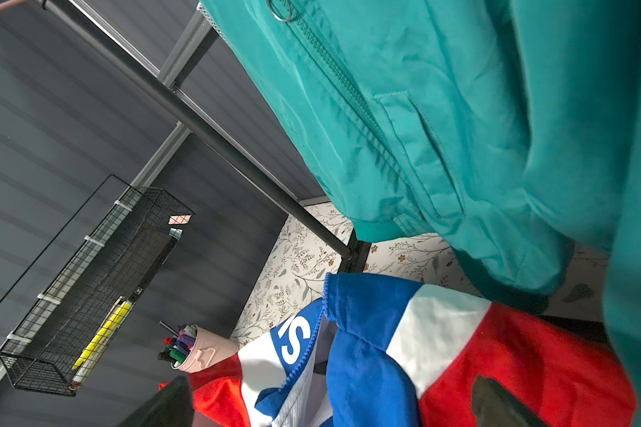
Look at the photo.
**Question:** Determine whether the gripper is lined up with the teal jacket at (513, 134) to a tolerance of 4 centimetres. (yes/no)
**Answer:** no

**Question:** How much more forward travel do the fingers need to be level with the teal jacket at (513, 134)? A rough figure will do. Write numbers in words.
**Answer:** seven centimetres

